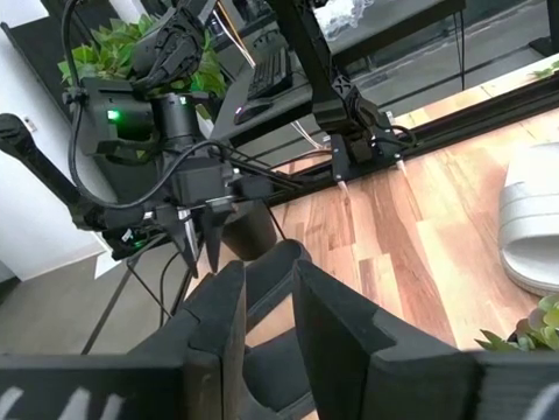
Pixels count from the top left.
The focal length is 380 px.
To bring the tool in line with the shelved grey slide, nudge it right.
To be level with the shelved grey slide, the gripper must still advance 289 mm.
